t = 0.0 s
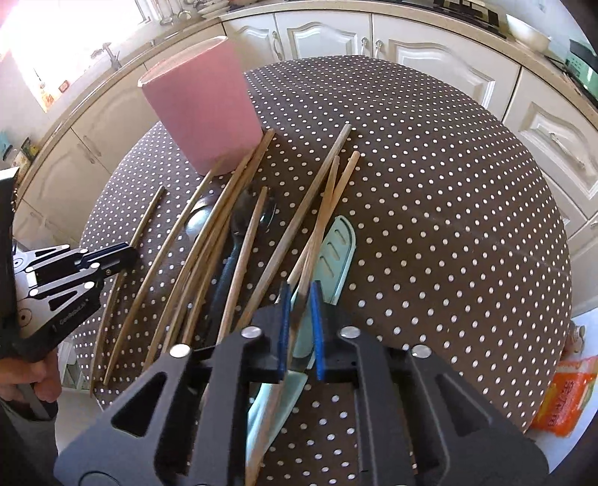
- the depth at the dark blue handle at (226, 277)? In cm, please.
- 14.2 cm
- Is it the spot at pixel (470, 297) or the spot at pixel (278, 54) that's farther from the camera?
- the spot at pixel (278, 54)
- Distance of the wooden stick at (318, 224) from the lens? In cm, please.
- 15.0 cm
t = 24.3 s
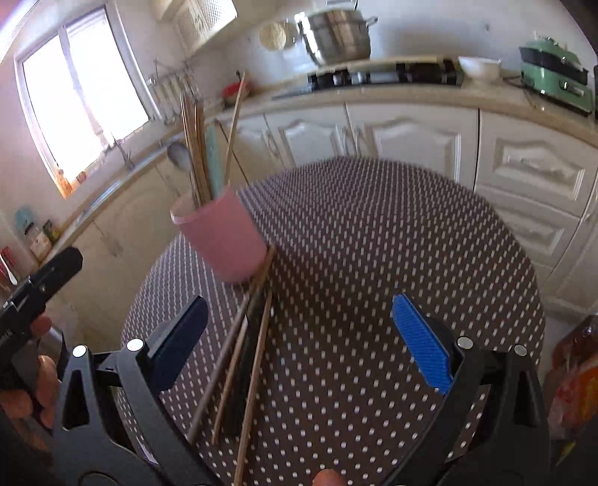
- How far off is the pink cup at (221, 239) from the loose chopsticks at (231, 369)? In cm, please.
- 13.7 cm
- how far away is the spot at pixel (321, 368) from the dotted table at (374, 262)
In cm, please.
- 12.6 cm
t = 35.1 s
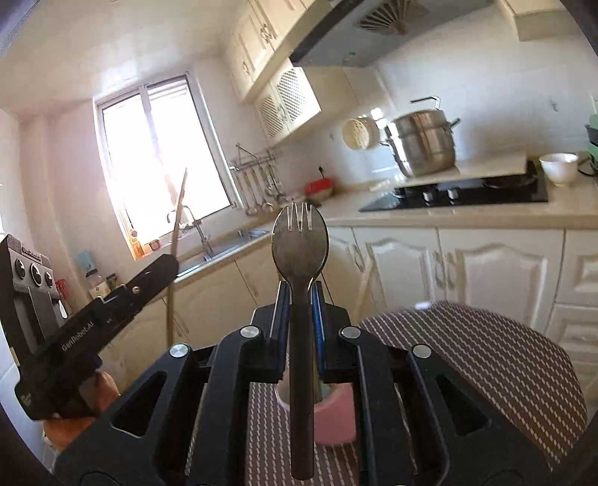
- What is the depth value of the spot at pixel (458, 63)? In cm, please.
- 64.2 cm
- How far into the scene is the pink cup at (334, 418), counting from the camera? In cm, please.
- 18.0 cm
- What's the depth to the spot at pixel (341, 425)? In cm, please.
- 18.5 cm
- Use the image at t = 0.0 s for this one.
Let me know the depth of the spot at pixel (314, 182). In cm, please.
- 16.8 cm
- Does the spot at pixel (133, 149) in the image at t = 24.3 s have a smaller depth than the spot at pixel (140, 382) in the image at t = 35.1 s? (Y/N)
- N
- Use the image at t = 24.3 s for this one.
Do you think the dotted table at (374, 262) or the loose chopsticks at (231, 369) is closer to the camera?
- the loose chopsticks
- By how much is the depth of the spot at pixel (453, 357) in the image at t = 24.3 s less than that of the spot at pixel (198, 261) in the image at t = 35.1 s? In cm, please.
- 134.4 cm
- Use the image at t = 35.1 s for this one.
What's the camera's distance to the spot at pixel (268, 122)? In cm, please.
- 165.5 cm
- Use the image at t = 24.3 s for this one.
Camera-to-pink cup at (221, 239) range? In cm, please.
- 23.9 cm
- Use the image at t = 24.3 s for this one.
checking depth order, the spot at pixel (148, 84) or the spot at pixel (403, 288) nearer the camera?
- the spot at pixel (403, 288)
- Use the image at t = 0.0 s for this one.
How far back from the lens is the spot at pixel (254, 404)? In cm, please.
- 10.2 cm
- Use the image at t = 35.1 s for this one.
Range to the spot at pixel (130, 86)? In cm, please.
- 125.3 cm
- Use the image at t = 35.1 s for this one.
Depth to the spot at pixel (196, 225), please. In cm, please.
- 140.3 cm
